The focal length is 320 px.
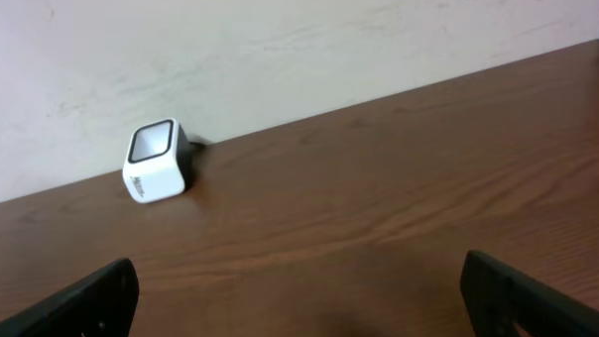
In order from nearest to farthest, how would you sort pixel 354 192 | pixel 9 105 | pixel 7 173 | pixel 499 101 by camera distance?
pixel 354 192 < pixel 499 101 < pixel 9 105 < pixel 7 173

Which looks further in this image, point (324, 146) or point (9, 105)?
point (9, 105)

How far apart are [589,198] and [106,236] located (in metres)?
0.558

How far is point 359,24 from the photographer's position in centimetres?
53.2

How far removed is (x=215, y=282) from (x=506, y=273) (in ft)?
0.962

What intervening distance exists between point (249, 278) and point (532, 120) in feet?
1.305

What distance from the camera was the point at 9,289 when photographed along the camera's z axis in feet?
1.319

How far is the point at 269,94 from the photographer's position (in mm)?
583

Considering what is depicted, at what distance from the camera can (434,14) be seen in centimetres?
53.1

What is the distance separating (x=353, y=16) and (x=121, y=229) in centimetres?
48.5

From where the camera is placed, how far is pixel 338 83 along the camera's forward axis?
1.903ft

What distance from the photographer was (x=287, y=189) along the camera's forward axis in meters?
0.427

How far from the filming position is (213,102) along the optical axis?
58.4cm

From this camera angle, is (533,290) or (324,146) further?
(324,146)

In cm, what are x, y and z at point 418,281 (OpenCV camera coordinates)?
(9.7, 9.3, 26.6)

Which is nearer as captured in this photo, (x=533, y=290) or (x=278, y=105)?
(x=533, y=290)

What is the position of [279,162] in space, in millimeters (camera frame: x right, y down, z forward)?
(-31, -10, 496)

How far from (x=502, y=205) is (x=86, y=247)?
509 millimetres

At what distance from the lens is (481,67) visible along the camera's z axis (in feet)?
1.911

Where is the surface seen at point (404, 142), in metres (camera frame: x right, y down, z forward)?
(0.145, -0.036, 0.449)

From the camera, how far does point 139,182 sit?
47.0cm

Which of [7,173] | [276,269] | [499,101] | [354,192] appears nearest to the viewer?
[276,269]

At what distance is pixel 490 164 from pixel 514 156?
0.029 m
